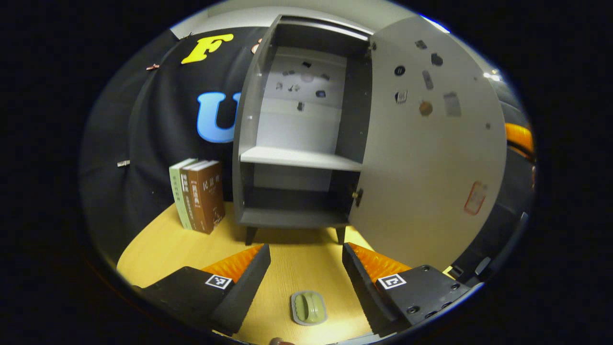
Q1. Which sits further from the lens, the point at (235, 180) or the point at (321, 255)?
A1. the point at (321, 255)

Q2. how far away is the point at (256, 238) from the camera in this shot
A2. 18.3 inches

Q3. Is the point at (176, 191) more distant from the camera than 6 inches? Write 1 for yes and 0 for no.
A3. 1

